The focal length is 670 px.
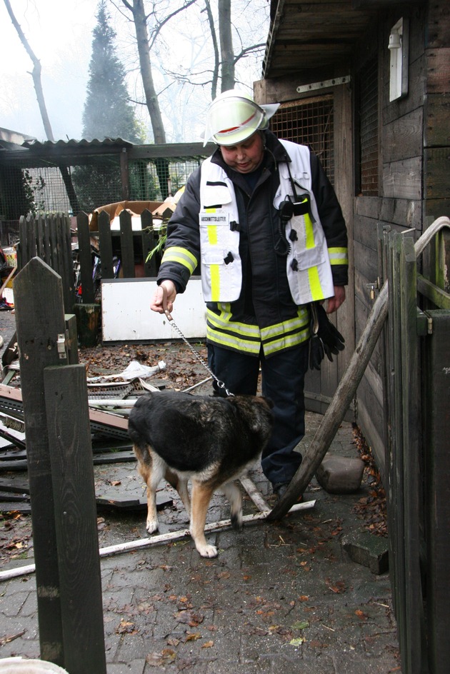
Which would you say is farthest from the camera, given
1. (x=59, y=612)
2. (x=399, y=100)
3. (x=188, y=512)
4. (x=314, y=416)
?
(x=314, y=416)

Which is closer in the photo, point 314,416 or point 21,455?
point 21,455

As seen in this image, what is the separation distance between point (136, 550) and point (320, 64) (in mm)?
4170

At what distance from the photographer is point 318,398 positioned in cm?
623

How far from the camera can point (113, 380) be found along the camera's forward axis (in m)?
7.48

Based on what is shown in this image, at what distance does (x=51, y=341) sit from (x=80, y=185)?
19.9 metres

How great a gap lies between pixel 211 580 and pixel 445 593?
161cm

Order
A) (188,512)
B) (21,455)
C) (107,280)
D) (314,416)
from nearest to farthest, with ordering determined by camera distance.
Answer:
(188,512) → (21,455) → (314,416) → (107,280)

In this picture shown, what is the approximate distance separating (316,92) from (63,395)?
4401mm

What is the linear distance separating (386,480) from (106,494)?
2.06 m

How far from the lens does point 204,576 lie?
358 centimetres

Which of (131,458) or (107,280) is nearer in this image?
(131,458)

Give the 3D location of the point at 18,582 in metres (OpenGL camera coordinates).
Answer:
(-1.10, -1.31, -3.55)

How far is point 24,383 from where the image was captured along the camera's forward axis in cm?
230

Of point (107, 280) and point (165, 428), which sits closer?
point (165, 428)

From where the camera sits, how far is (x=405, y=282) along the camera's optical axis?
7.04ft

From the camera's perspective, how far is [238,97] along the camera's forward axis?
151 inches

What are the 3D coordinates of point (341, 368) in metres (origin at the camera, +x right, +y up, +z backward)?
(1.03, -0.27, -5.87)

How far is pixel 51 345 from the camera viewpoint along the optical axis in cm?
227

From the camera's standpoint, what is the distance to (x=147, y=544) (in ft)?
12.7

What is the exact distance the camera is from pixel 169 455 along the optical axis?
3.80m

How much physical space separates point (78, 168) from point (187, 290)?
43.0ft

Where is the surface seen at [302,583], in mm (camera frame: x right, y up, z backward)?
(400, -1274, -3443)
